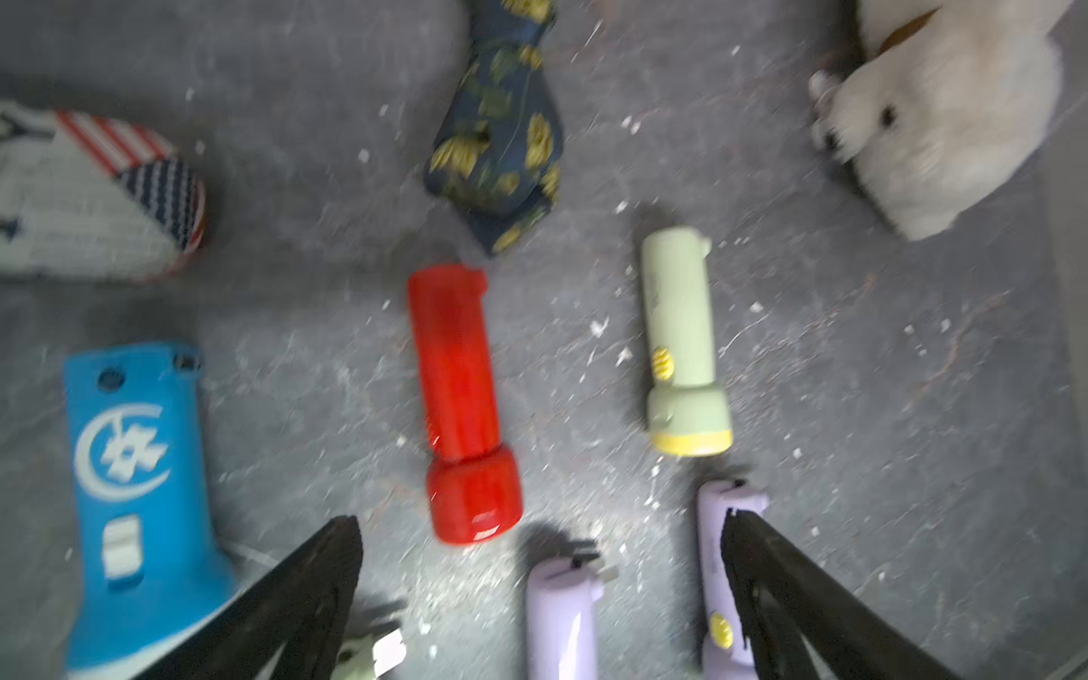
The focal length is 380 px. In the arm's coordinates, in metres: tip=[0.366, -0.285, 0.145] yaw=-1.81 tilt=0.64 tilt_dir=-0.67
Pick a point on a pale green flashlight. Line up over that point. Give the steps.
Pale green flashlight: pixel (685, 404)
Where the gripper would land: (487, 459)
Error right in the image ≈ 0.107 m
Error up in the image ≈ 0.021 m
Image right, in the arm's axes = (cos(yaw), sin(yaw)) = (cos(-1.81), sin(-1.81)) = (-0.237, -0.972)
Image up, in the arm's axes = (-sin(yaw), cos(yaw)) = (0.972, -0.237)
Move = error right × image right + error up × image up = 0.107 × (-0.237, -0.972) + 0.021 × (0.972, -0.237) = (-0.005, -0.109) m
Goal = tip + move = (0.366, -0.285) + (-0.005, -0.109) = (0.361, -0.394) m
Distance to move = √((-0.005)² + (-0.109)²) = 0.109 m
Lined up before moving (within 0.02 m)? 0.109 ≥ 0.02, so no
